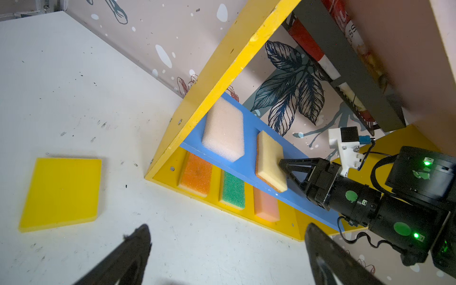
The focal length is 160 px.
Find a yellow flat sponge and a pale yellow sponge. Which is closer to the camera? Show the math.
Yellow flat sponge: pixel (62, 192), depth ≈ 22.1 cm
Pale yellow sponge: pixel (270, 158), depth ≈ 33.5 cm
Depths: 22.1 < 33.5
Closer to the camera: yellow flat sponge
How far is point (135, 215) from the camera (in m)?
0.278
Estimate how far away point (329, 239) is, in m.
0.078
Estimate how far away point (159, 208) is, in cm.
30.8
